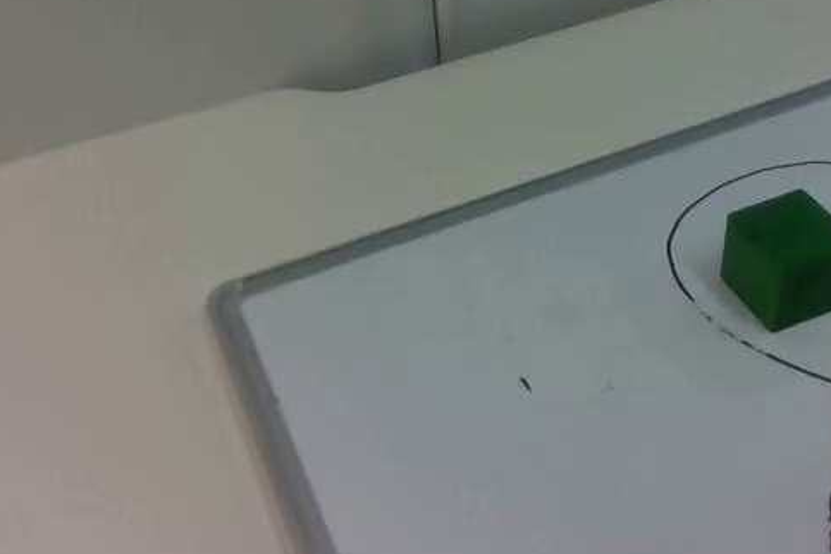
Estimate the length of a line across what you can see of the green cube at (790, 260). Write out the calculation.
Physical size ≈ 6.7 cm
Edge pixels: (768, 200), (811, 316)
Apparent size = √((811 − 768)² + (316 − 200)²) = 124 px
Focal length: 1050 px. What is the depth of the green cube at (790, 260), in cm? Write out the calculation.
Depth = focal length × physical size / apparent size = 1050 × 6.7 / 124 = 56.7 cm
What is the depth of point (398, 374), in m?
0.560
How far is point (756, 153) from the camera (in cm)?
69.7
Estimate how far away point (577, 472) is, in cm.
50.7
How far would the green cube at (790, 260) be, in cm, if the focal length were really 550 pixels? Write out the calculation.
Depth = focal length × physical size / apparent size = 550 × 6.7 / 124 = 29.7 cm
